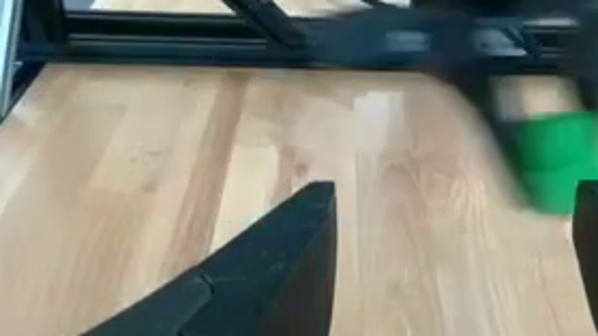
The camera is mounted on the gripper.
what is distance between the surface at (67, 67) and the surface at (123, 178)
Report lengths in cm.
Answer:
~18.0 centimeters
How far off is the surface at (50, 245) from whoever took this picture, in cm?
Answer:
Close to 45.1 centimeters.
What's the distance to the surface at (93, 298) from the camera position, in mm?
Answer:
It's about 415 millimeters away.
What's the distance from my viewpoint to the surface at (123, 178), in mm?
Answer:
Looks like 503 millimeters.
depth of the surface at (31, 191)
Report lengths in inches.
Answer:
Its depth is about 19.4 inches.
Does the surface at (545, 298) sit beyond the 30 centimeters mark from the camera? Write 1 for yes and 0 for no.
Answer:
1
